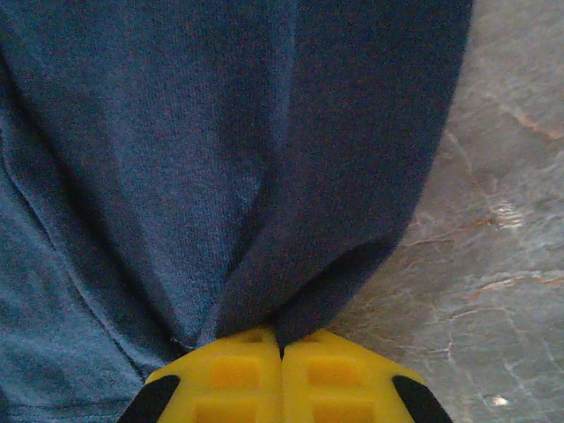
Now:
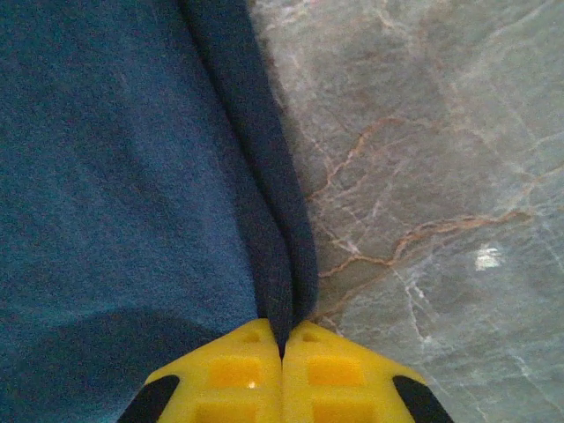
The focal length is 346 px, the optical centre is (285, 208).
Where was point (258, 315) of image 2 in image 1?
moved
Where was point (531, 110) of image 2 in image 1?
out of view
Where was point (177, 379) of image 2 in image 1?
on the gripper
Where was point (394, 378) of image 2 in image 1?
on the gripper
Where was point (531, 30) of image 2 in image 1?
out of view
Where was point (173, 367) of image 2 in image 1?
on the gripper
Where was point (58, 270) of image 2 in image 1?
out of view
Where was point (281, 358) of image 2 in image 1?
on the gripper
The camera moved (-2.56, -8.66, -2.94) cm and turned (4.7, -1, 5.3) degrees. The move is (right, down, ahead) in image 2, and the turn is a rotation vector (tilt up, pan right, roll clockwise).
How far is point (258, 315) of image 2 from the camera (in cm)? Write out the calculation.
Match in image 1: it moved, so can't triangulate
Depth: about 9.3 cm
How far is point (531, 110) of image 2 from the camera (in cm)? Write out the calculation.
Match in image 1: out of view, so can't triangulate
Depth: about 6.6 cm
